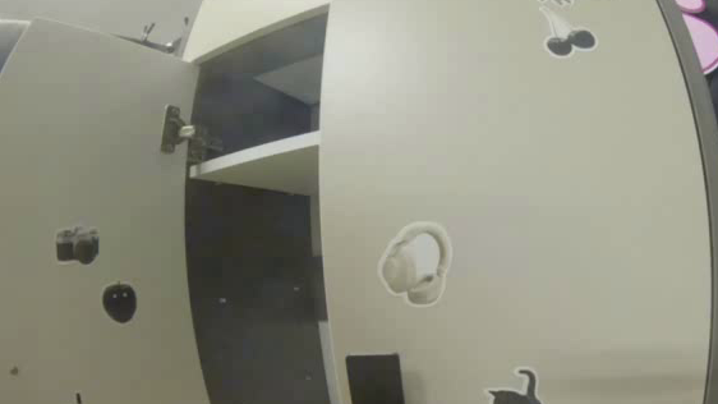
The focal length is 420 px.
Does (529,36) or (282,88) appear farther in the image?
(282,88)

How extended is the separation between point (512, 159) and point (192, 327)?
40.7 cm

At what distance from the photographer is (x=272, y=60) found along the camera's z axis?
517mm

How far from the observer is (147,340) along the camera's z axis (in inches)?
14.72

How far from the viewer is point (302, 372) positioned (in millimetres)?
599

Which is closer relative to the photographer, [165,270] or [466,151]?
[466,151]

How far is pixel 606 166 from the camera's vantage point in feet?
0.595

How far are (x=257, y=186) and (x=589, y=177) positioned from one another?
0.477m

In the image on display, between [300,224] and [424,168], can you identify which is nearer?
[424,168]

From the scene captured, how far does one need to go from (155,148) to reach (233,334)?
0.906 ft

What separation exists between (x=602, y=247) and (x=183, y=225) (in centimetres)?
43.4

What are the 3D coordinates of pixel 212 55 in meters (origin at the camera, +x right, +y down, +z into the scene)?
(-0.199, -0.218, 0.484)

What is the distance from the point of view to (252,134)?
1.932 ft

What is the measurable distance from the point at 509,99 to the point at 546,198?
0.063 meters

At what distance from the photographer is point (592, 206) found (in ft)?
0.587

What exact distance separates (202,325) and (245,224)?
0.170 meters

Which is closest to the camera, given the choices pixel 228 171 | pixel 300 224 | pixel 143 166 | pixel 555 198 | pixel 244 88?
pixel 555 198

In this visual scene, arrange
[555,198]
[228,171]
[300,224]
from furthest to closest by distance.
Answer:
[300,224] > [228,171] > [555,198]

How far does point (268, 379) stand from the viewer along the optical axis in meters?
0.531

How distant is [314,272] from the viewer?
0.691 m

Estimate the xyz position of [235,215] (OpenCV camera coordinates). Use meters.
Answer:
(-0.170, 0.015, 0.549)

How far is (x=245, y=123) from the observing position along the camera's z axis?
1.900 ft

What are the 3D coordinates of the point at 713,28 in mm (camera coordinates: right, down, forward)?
(511, -361, 423)
